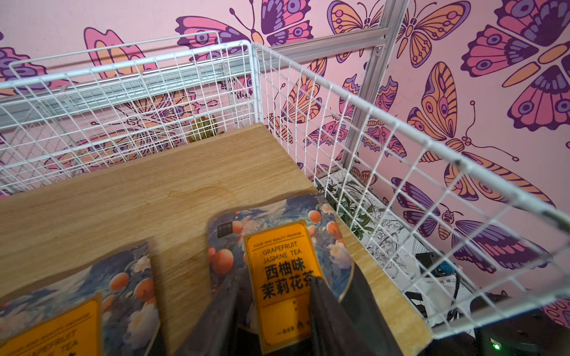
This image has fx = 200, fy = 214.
### Could you work out the distance between the surface at 119,60 and the surface at 330,46? Round it.
39 cm

### distance camera the surface at 330,46
Round it.
43 cm

### Compared with the surface at 384,277, is the surface at 83,34 farther from the camera? (Y/N)
Y

### Estimate the camera's range to the surface at 289,248. Round it.
10 cm

### Which sits further from the lens, the surface at 119,60 or the surface at 375,79?
the surface at 375,79

### From where this photo was taken, how far away is the surface at 294,214? Round it.
12 cm

